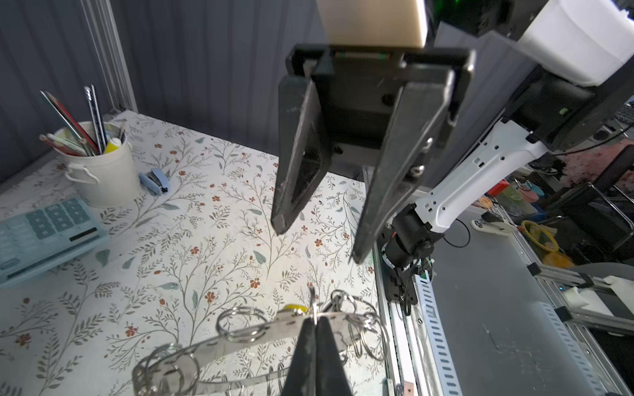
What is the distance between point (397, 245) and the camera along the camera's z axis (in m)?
0.493

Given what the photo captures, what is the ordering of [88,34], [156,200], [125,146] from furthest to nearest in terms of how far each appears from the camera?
[88,34], [156,200], [125,146]

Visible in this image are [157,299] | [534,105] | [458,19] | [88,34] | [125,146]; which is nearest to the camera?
[458,19]

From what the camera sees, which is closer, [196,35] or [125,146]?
[125,146]

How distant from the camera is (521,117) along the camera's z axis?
0.333m

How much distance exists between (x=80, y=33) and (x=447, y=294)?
0.983m

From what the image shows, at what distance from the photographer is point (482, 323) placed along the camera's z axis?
19.91 inches

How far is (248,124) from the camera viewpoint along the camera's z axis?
678 millimetres

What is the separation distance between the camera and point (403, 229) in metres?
0.453

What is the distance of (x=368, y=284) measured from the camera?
19.26 inches

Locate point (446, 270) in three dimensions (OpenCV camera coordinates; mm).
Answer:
(328, 171, 580)

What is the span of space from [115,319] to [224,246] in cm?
18.0

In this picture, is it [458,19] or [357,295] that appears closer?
[458,19]

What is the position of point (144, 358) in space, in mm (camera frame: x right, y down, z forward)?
(-234, 204, 304)

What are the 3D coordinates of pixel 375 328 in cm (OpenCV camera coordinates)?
(11.0, 23.1, 43.0)

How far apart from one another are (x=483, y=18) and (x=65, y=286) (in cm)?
56.9

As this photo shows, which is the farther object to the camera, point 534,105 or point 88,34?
point 88,34

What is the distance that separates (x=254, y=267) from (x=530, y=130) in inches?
19.04

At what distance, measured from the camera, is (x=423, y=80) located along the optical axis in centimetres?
10.8

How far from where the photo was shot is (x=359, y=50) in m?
0.128

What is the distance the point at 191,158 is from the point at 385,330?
1.877 feet

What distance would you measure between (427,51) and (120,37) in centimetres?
74.3

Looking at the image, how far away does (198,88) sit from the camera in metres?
0.618
